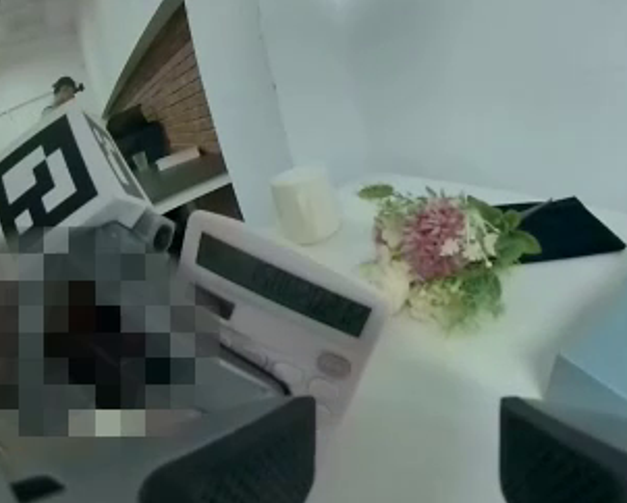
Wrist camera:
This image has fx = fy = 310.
Comparing how far the surface at x=198, y=92 and the surface at x=447, y=80 are from the camera, the nearer is the surface at x=447, y=80.
Comparing the surface at x=445, y=109 with the surface at x=329, y=19, the object at greater depth is the surface at x=329, y=19.
Looking at the surface at x=314, y=300 and the surface at x=414, y=242, the camera sits closer to the surface at x=314, y=300.
The camera is separated from the surface at x=383, y=115 by 63.5 centimeters.
Measured point to point, the surface at x=314, y=300 and the surface at x=447, y=80 are 52.0 centimeters apart.
